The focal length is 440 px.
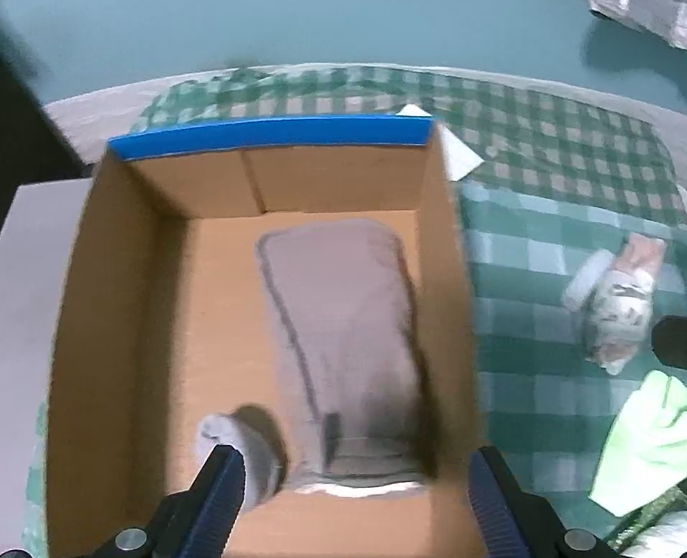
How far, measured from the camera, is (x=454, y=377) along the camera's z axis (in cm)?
22.5

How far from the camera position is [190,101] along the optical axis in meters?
0.83

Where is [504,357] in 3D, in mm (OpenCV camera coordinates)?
(120, 57, 308)

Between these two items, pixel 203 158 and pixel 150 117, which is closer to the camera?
pixel 203 158

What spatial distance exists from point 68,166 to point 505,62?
108.3cm

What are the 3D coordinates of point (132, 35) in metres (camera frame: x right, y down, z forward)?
(-0.420, -0.504, 0.713)

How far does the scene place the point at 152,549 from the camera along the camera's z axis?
6.8 centimetres

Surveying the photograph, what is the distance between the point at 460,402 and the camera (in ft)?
0.70

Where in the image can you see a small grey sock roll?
(241, 436)

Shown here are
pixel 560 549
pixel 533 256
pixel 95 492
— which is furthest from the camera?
pixel 533 256

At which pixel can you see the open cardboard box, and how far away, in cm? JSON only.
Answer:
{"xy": [119, 314], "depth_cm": 28.3}

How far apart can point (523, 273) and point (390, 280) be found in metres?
0.12

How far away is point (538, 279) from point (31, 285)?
1.492 ft

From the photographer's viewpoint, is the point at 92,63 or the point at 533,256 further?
the point at 92,63

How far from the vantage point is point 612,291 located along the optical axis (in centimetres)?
28.7

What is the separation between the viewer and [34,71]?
29.04 inches

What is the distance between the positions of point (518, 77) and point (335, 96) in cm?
38.6

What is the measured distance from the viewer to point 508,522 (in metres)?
0.08

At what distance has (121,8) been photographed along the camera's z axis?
2.118ft

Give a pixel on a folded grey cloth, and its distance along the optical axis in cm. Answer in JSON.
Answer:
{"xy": [342, 343], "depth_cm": 27.6}
